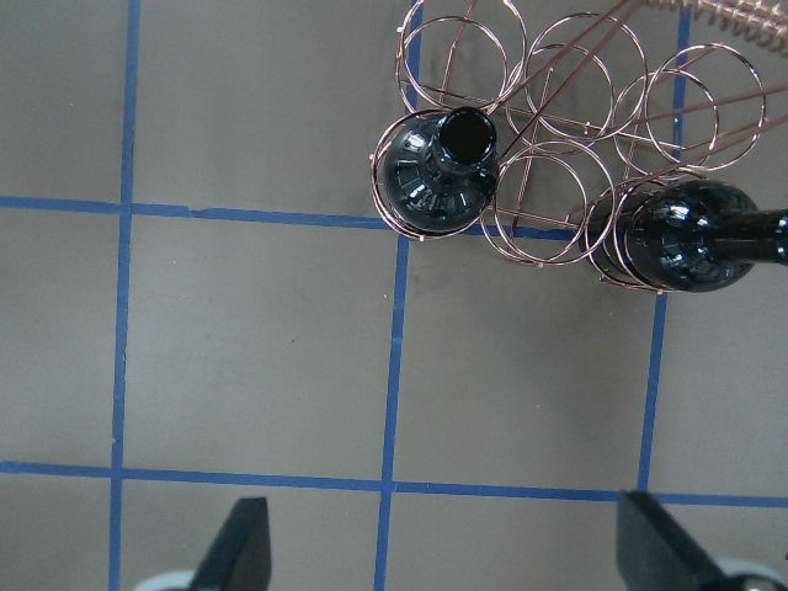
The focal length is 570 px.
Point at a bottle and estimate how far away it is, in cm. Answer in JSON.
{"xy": [438, 163], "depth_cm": 26.8}
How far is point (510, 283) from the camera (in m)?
0.514
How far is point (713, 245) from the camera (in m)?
0.328
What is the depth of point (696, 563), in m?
0.110
